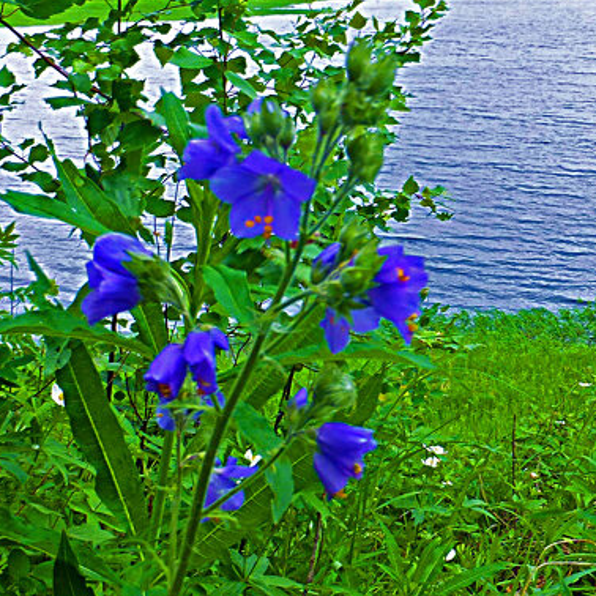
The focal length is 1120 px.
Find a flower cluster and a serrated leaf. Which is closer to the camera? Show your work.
Flower cluster: at (333, 287), depth ~ 29.9 cm
Serrated leaf: at (100, 435), depth ~ 38.9 cm
Depths: 29.9 < 38.9
Closer: flower cluster
